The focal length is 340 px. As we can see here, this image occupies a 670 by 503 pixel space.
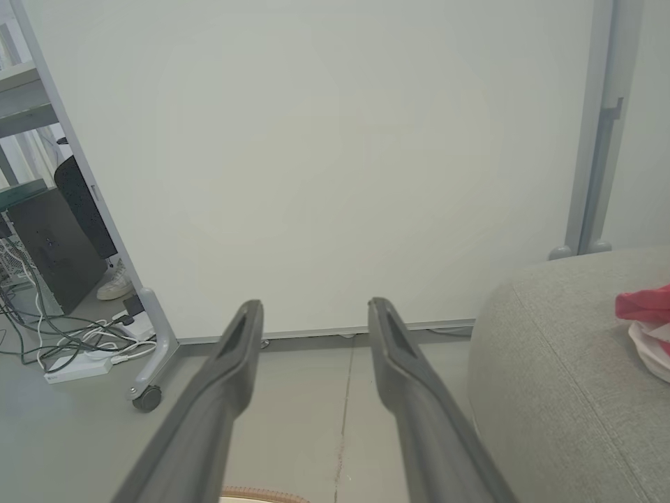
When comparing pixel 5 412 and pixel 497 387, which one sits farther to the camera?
pixel 5 412

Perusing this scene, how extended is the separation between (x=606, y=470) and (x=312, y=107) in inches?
22.99

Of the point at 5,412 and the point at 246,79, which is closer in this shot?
the point at 246,79

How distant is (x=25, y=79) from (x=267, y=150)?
0.556 metres

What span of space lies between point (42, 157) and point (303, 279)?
1.581 m

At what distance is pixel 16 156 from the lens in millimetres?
1406

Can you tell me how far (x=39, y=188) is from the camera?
117.9 centimetres

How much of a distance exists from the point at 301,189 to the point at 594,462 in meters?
0.559

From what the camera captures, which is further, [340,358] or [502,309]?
[340,358]

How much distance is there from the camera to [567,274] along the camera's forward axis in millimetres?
407

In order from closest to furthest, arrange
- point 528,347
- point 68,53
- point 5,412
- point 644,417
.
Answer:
1. point 644,417
2. point 528,347
3. point 68,53
4. point 5,412

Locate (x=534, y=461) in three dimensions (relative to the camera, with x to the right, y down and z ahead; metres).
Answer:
(0.174, 0.183, 0.305)

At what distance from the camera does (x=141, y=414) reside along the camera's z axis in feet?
2.430

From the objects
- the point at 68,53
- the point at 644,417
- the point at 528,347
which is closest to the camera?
the point at 644,417

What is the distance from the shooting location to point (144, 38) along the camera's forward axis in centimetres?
55.2

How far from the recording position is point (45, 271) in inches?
45.59

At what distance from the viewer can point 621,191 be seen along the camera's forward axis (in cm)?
64.0

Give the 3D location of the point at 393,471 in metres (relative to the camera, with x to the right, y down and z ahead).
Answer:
(0.094, 0.356, 0.558)

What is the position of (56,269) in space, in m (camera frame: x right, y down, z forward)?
(-1.064, 0.069, 1.218)

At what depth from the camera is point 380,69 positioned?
0.568m

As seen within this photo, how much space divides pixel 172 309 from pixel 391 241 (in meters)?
0.551

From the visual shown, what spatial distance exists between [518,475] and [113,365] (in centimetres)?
99.7

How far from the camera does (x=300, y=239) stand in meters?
0.715
